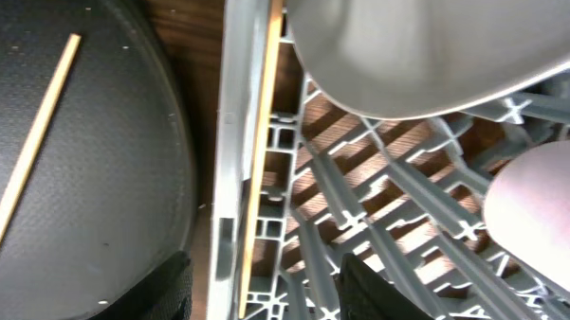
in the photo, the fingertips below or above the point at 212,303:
above
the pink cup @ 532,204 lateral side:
right
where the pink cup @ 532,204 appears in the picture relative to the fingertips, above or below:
above
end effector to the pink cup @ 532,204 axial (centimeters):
6.3
